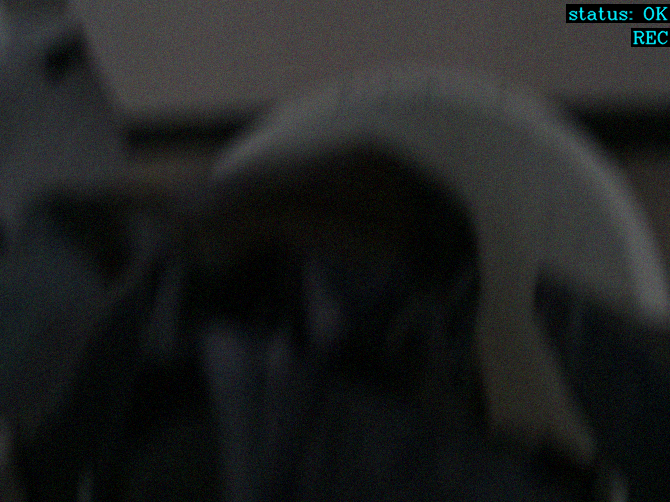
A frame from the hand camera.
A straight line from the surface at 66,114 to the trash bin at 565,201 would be 1001 mm long.
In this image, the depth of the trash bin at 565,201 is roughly 273 mm.
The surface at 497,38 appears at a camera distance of 572 mm.
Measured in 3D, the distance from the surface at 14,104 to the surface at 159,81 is 562 mm.
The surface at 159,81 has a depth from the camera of 756 mm.
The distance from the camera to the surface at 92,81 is 1035 mm.
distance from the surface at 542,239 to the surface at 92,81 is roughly 1015 mm
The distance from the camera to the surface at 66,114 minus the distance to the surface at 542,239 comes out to 688 mm.
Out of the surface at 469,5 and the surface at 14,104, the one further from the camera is the surface at 14,104.
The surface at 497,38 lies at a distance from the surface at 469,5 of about 43 mm.
